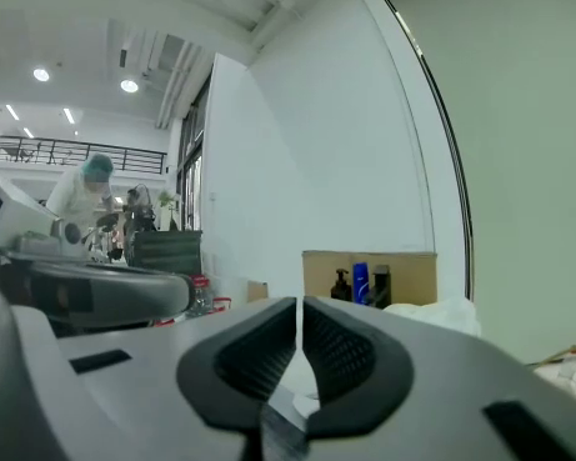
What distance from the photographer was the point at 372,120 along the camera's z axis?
0.64 meters

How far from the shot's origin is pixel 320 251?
33.86 inches

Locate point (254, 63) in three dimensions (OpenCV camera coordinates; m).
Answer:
(-0.329, -1.485, 1.287)

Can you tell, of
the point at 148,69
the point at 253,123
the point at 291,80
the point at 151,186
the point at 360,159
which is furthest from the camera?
the point at 151,186

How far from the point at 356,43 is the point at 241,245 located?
1509 mm

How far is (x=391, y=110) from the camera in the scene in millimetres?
572

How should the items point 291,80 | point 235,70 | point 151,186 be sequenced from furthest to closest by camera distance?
point 151,186, point 235,70, point 291,80

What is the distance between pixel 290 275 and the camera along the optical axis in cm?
106.1

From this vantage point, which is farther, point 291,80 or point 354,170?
point 291,80

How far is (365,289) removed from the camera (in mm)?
603

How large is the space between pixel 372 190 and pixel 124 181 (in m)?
6.56

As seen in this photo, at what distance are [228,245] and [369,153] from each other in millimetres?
1400

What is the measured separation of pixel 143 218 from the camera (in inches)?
74.68

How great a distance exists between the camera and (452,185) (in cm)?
44.3

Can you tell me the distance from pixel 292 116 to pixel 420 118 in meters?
0.72

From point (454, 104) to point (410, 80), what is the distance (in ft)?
0.74

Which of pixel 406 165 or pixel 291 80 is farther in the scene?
pixel 291 80

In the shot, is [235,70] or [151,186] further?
[151,186]

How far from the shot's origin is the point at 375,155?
65.0 cm

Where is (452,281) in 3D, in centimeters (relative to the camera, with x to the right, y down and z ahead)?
(50.5, 17.6, 46.4)

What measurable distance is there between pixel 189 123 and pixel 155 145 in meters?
1.67

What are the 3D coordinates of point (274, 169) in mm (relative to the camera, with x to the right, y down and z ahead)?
(-88, -379, 1123)

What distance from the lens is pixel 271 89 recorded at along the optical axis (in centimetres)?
112.0
